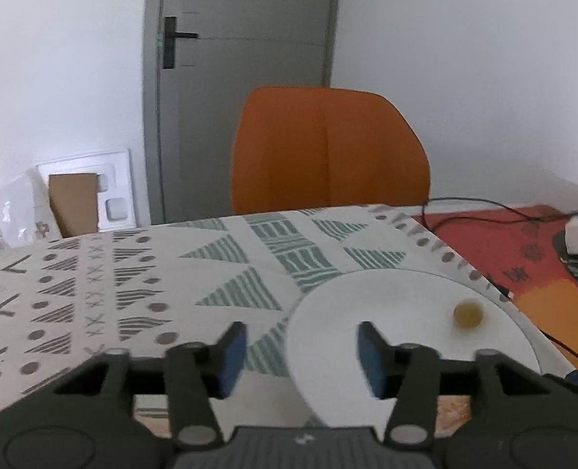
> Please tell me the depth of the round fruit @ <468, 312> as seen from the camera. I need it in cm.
approximately 28.2 centimetres
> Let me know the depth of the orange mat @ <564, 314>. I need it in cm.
approximately 34.0 centimetres
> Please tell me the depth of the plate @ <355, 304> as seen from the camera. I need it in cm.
approximately 30.7 centimetres
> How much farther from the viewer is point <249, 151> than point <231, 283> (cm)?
approximately 30.5 centimetres
